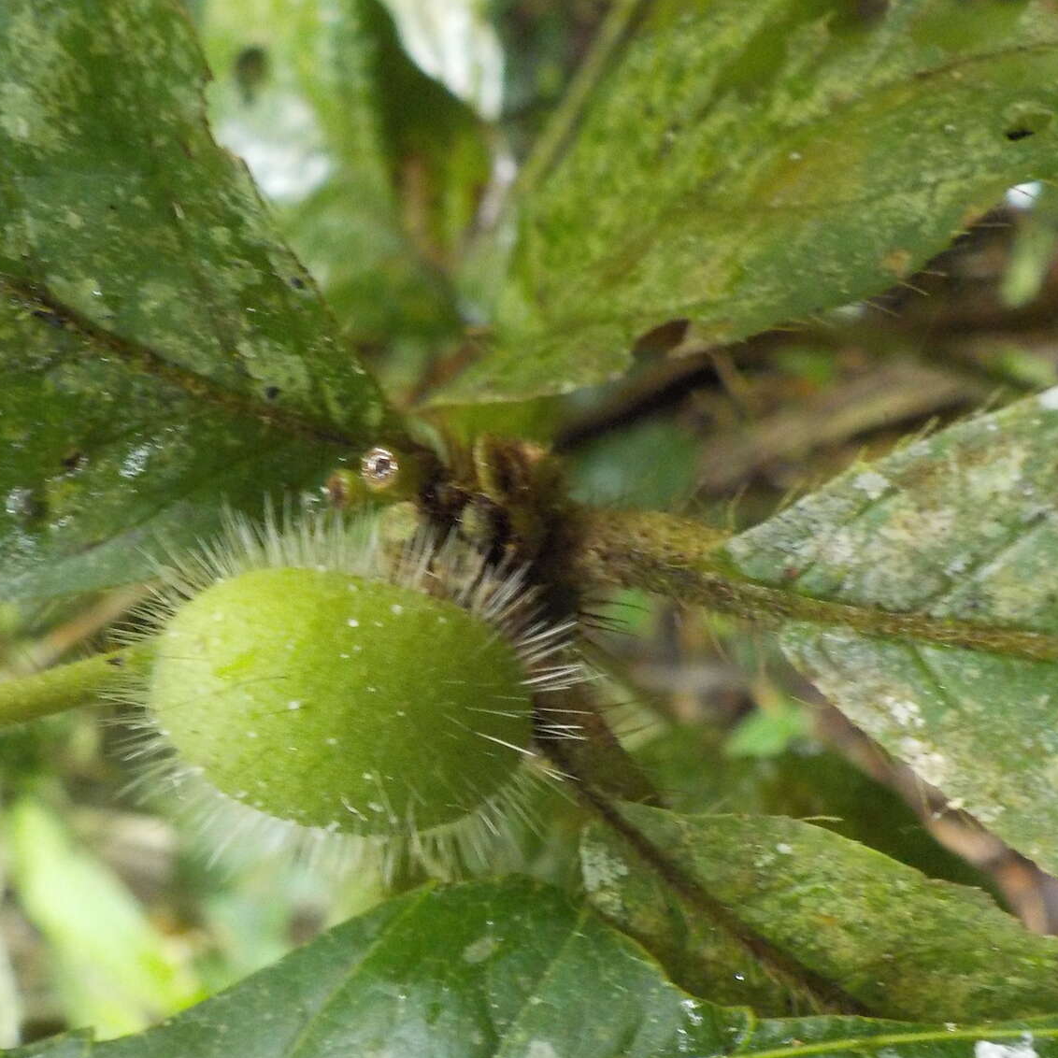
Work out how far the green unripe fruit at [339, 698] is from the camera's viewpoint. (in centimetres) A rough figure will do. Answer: 11
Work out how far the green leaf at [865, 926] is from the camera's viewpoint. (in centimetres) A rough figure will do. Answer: 11
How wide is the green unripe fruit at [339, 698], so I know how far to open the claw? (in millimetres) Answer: 14
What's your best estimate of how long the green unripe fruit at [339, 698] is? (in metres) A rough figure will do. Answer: 0.02
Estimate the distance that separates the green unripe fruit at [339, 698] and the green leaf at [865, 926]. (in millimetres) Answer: 33
